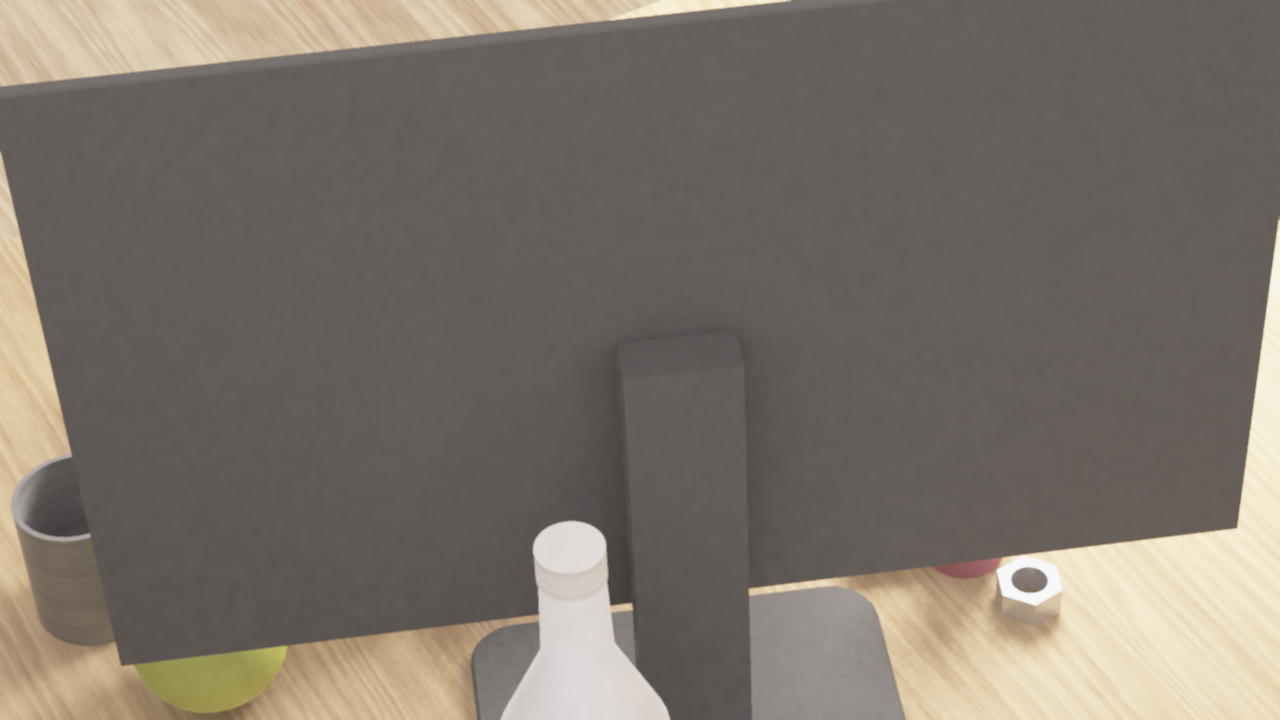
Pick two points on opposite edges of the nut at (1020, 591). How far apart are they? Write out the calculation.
Physical size ≈ 3.5 cm
Opposite edges: (996, 591), (1061, 591)
Size in pixels = 1061 - 996 = 65 px
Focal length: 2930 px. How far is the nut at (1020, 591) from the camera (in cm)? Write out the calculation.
Distance from the camera = focal length · physical size / size in pixels = 2930 · 3.5 / 65 = 157.8 cm
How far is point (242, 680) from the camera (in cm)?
151.2
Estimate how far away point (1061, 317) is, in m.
1.361
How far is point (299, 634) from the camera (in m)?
1.434
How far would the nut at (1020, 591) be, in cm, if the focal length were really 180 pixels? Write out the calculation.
Distance from the camera = focal length · physical size / size in pixels = 180 · 3.5 / 65 = 9.7 cm
